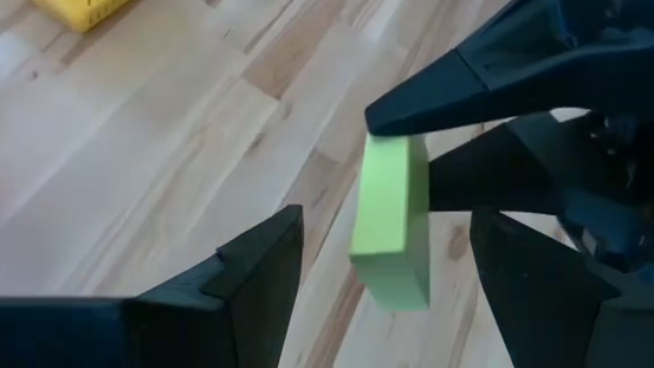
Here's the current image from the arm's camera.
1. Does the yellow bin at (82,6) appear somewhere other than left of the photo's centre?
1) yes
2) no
2
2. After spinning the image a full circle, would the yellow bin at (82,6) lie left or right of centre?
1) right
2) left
2
